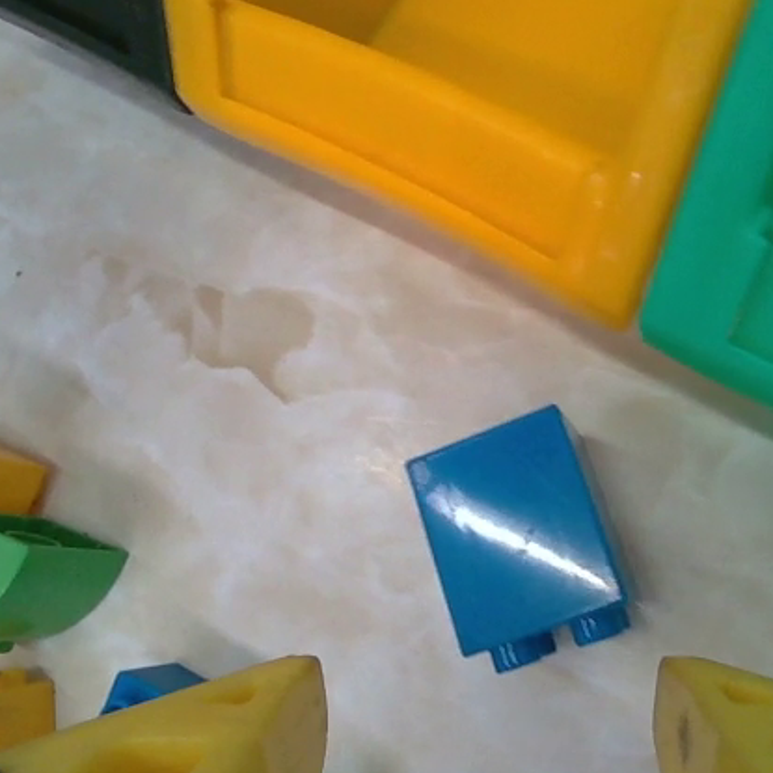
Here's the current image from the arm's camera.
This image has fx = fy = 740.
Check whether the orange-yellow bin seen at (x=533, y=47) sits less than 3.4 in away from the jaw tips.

no

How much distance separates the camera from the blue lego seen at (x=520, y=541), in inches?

5.2 in or so.

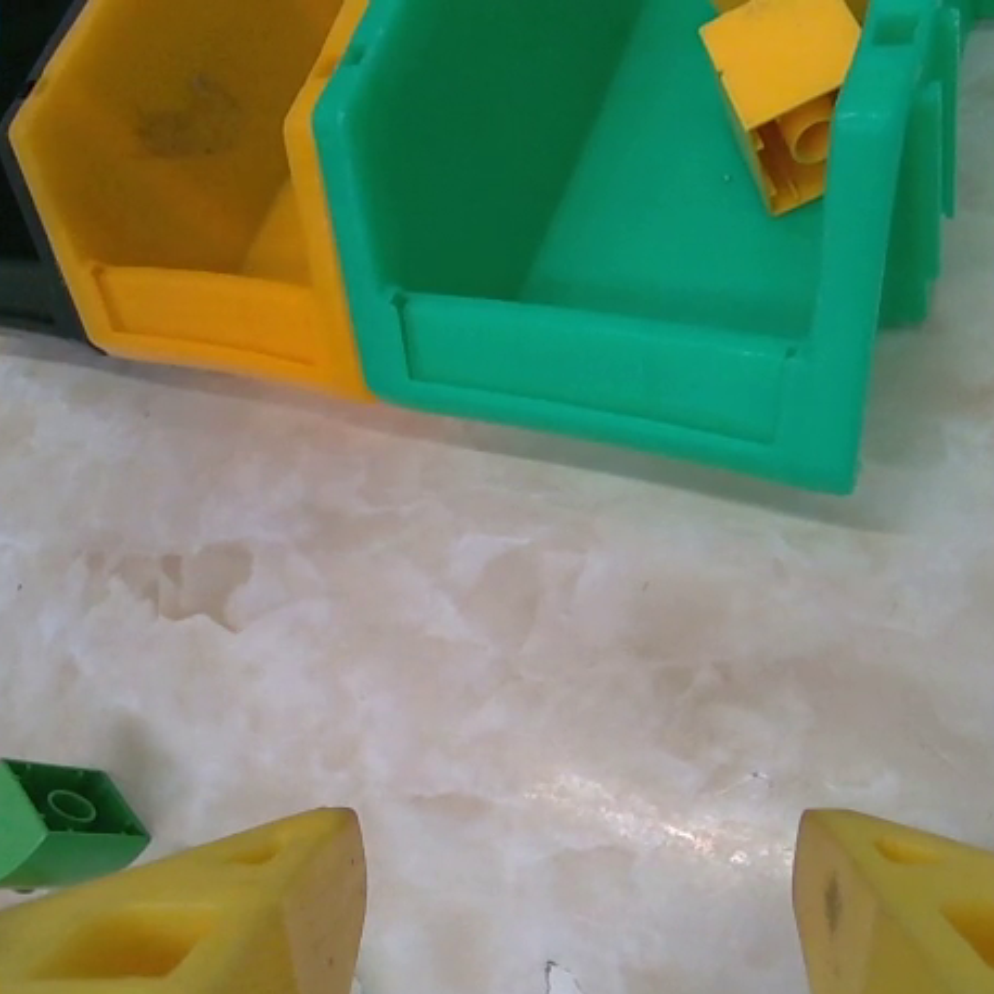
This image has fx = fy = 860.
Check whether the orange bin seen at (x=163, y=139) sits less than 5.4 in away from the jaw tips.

no

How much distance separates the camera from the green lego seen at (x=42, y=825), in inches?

8.2 in or so.

